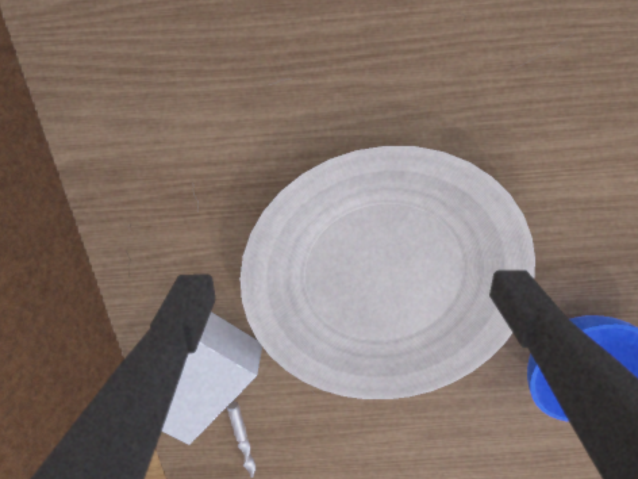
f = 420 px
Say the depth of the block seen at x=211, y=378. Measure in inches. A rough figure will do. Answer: 11in
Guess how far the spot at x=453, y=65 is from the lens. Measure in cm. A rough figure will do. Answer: 23cm
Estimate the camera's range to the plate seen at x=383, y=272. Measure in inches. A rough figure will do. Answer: 11in
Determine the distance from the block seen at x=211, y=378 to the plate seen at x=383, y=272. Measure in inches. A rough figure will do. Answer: 5in
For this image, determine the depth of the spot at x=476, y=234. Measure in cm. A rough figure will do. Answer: 26cm
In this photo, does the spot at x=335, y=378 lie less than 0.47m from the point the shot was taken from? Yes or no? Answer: yes
